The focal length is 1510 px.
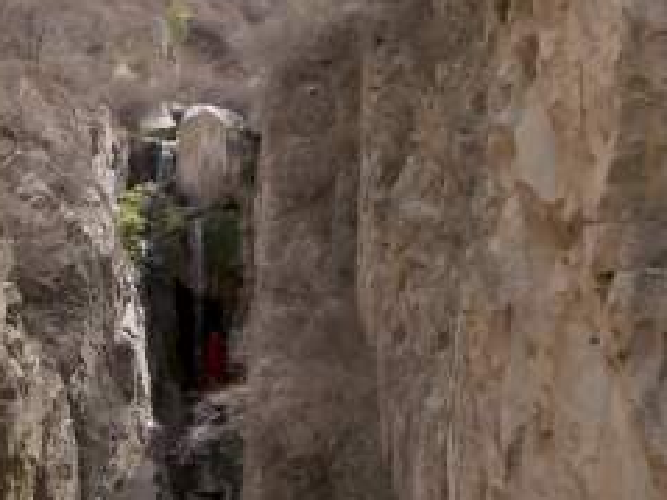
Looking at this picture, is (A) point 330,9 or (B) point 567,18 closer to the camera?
(B) point 567,18

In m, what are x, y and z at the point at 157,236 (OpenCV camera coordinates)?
(-2.72, -0.22, 23.20)

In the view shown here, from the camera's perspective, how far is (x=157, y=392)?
72.4 ft

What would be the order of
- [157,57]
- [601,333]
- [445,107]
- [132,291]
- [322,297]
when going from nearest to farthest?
[601,333]
[445,107]
[322,297]
[132,291]
[157,57]

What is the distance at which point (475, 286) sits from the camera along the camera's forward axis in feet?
26.6

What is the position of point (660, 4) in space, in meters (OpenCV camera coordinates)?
(1.17, -0.88, 5.58)

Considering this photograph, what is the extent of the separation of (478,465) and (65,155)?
27.0ft

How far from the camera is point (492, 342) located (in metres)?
7.71

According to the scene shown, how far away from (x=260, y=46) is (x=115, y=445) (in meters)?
5.00

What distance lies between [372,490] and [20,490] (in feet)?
8.66

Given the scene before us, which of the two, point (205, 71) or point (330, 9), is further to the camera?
point (205, 71)

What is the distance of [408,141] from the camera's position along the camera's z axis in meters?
10.7

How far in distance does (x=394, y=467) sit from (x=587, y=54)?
527cm

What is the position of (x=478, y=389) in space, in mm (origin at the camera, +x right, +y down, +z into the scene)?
(762, 738, 8034)

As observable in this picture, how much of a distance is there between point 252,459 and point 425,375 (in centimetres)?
270

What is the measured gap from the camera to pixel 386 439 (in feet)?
36.6

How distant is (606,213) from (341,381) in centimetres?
610

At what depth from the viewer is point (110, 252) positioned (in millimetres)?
17169

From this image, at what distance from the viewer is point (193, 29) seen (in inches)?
1310

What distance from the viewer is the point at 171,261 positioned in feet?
76.1

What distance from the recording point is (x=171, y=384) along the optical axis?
22724mm

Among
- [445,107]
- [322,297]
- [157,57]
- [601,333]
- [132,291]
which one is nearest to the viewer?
[601,333]

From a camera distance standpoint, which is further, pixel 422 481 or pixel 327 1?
pixel 327 1
